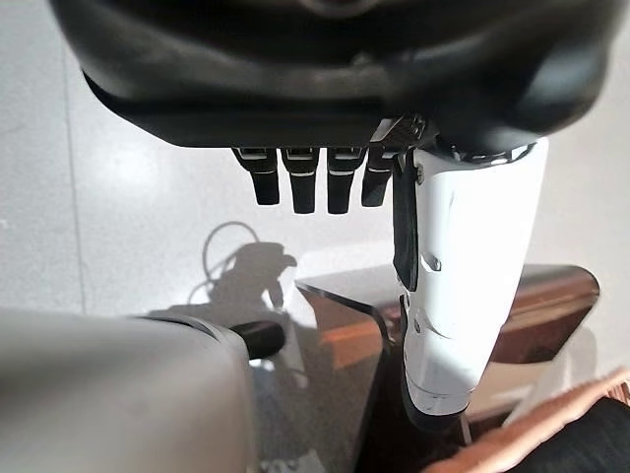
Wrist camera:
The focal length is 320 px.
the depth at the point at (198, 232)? 579 millimeters
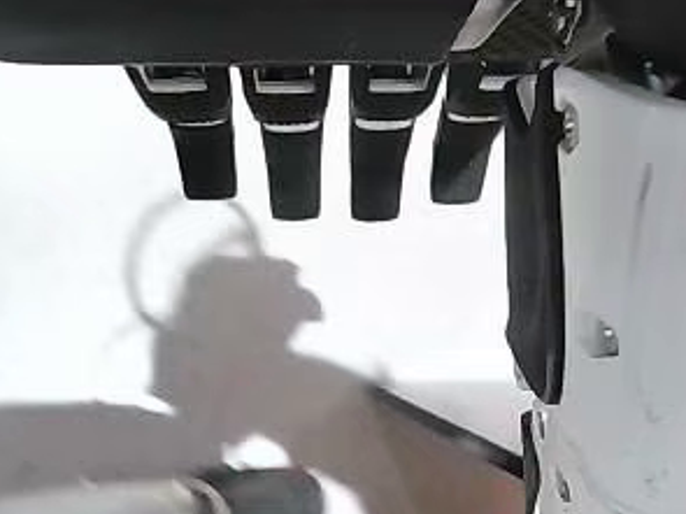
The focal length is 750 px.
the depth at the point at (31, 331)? 512 millimeters
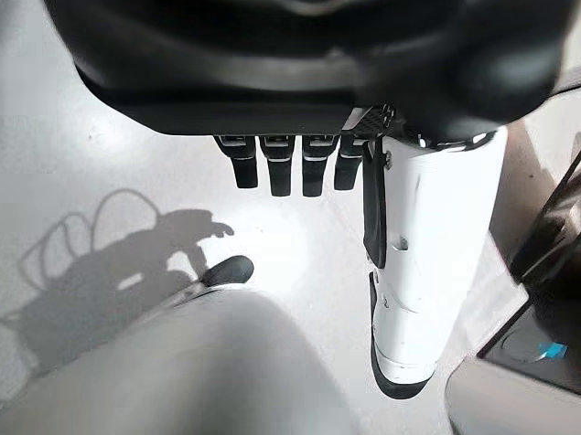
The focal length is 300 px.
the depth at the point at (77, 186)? 457 millimeters
